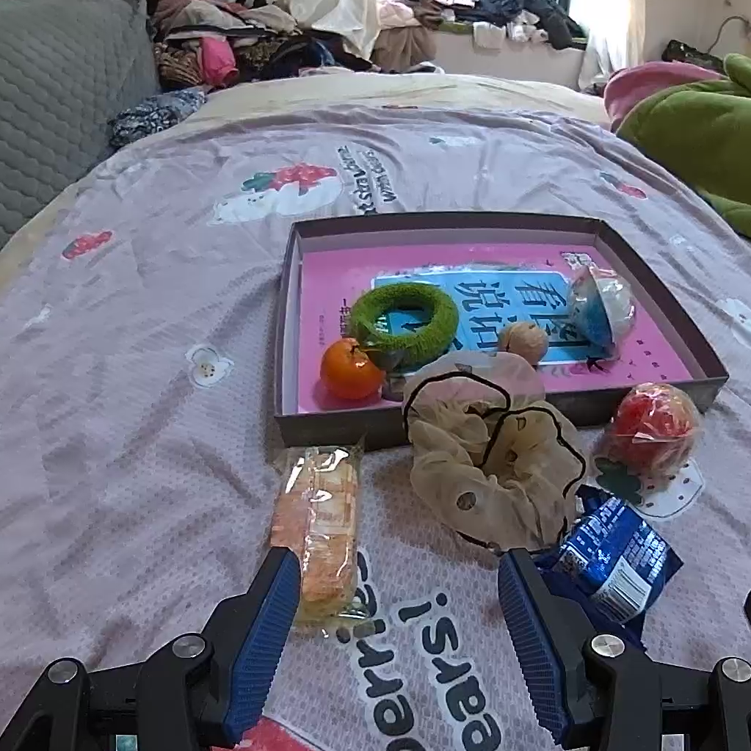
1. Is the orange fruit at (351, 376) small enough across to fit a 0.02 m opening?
nope
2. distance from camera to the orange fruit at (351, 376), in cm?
25.5 cm
